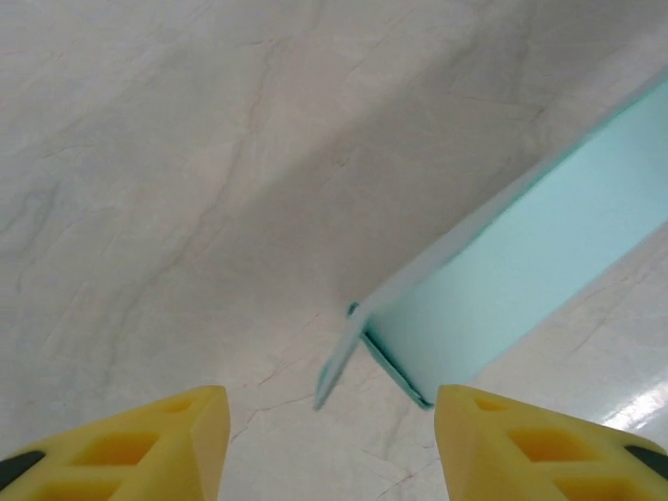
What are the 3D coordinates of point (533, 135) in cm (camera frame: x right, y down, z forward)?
(12.7, -7.2, 25.2)

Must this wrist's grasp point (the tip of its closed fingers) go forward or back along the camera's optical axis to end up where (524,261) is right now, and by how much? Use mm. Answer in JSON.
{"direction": "forward", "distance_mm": 46}

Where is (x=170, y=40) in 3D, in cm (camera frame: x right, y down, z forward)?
(-12.1, -16.3, 31.3)

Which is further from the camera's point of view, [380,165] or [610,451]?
[380,165]

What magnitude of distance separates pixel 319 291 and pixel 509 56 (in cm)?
19.4

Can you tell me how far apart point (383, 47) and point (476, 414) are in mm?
265

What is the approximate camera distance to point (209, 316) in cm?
28.0

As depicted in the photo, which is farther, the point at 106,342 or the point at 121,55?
the point at 121,55

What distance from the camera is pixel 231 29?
11.95 inches

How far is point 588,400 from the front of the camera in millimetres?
229

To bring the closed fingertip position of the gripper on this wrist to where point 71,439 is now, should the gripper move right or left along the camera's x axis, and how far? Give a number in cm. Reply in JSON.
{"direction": "left", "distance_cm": 4.3}

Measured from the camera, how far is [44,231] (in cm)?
31.6

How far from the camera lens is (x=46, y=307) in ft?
1.01

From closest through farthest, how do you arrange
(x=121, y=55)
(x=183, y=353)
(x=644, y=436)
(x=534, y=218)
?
(x=534, y=218), (x=644, y=436), (x=183, y=353), (x=121, y=55)

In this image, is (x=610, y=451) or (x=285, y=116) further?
(x=285, y=116)

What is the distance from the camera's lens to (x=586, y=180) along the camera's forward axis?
0.14 m

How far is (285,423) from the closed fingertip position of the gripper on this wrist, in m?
0.19

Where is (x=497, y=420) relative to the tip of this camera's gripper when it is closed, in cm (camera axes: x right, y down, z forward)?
(2.9, -0.5, -2.1)

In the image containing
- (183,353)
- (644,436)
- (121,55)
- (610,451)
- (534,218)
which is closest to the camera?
(610,451)

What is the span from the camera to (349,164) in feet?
0.90

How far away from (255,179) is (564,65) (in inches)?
8.31

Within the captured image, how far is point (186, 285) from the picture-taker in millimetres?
287

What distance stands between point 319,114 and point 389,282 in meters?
0.12

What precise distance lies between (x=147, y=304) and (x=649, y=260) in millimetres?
319

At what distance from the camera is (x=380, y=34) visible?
0.28 metres

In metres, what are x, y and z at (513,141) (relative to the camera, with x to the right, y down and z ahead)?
(0.115, -0.069, 0.254)

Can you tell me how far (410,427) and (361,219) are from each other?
0.432 feet
